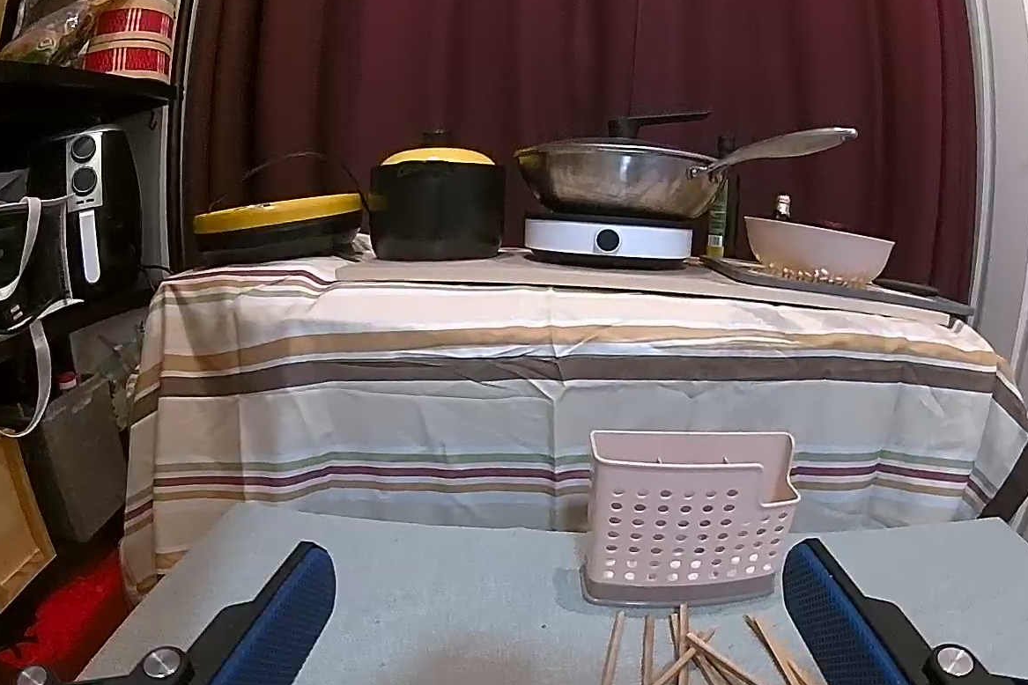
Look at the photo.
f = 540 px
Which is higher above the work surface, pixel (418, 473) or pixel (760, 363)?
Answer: Pixel (760, 363)
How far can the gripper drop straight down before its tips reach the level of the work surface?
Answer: About 25.1 cm
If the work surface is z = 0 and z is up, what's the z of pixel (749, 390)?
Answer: About 13.3 cm
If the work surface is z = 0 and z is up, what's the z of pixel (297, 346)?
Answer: About 16.4 cm
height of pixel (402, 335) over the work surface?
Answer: About 17.9 cm
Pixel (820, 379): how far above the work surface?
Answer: About 15.2 cm
